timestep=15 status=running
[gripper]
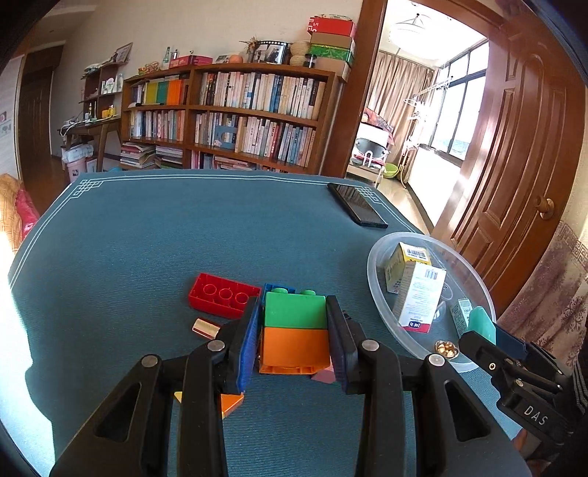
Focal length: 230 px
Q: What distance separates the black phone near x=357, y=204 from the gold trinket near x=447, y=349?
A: 32.5 cm.
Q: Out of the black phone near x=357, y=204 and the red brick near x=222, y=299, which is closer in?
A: The red brick.
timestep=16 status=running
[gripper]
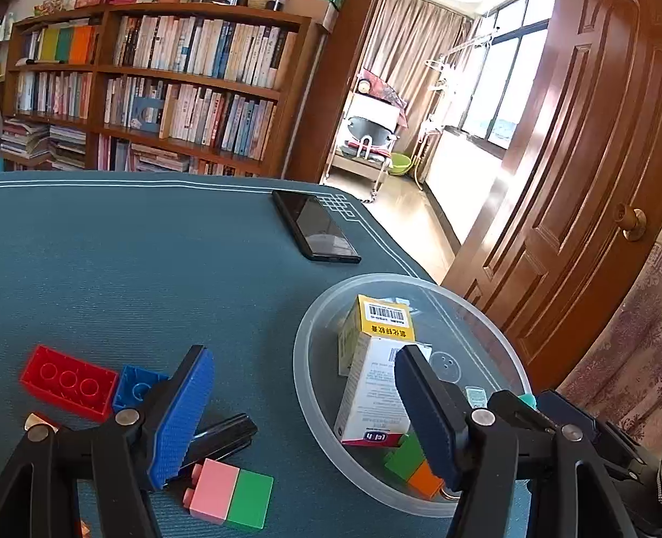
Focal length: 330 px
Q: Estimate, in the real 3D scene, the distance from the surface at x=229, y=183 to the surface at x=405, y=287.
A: 30.6 cm.
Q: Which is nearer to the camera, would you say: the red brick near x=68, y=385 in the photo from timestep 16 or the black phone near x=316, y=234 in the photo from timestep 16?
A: The red brick.
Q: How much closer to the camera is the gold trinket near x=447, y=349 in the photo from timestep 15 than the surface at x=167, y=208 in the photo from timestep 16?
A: 17.7 cm.
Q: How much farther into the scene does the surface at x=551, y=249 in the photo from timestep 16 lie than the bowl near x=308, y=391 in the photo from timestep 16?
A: 58.8 cm.
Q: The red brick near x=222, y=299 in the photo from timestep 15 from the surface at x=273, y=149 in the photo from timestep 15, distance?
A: 106.3 cm.
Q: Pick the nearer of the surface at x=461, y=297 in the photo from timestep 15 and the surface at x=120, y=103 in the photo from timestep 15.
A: The surface at x=461, y=297 in the photo from timestep 15.
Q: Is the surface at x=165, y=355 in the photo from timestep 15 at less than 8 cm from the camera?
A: No.
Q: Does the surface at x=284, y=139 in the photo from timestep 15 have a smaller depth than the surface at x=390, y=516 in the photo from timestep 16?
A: No.
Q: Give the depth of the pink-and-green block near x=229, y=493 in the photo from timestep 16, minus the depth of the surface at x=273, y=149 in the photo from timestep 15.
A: -97.2 cm.
